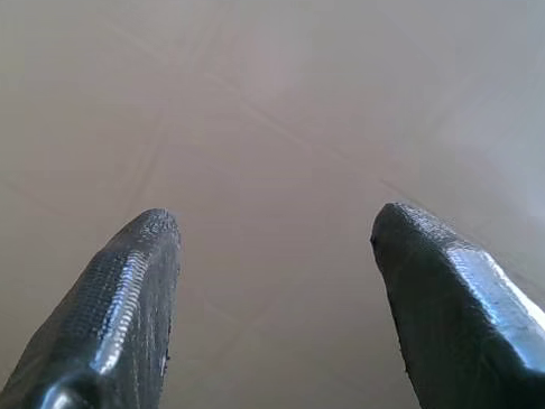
The point at (121, 11) appears at a camera distance of 37.4 cm.
Seen from the camera, the point at (357, 92) lies at a depth of 38.2 cm.
Along the camera's viewing axis, the point at (66, 308) is 6.1 cm out.
